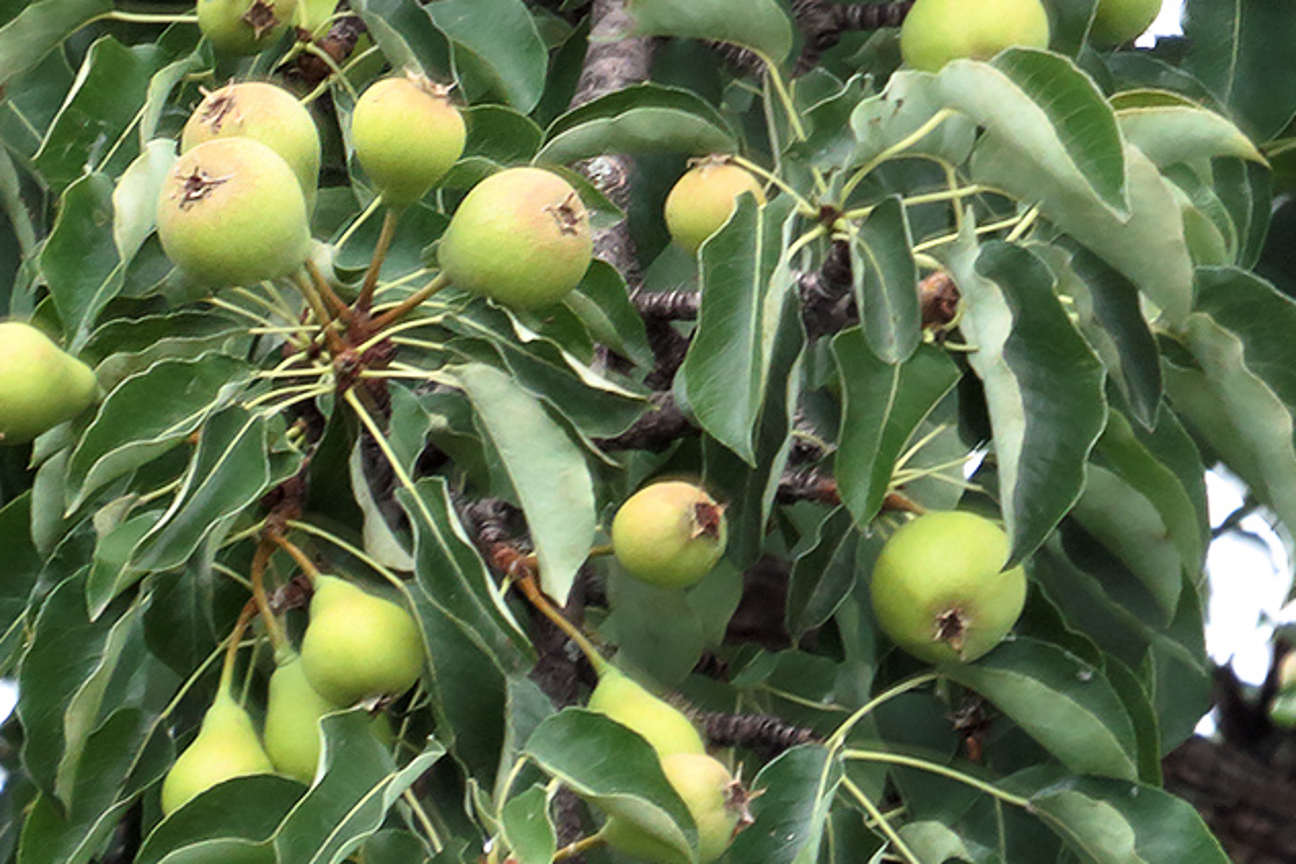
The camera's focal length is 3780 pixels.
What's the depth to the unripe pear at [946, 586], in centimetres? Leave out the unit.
83.1
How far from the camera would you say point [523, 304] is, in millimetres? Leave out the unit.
802
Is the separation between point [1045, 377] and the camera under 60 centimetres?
no
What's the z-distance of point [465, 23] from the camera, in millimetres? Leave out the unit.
909
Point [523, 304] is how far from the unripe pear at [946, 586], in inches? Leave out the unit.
4.5
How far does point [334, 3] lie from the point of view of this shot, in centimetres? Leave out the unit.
93.4
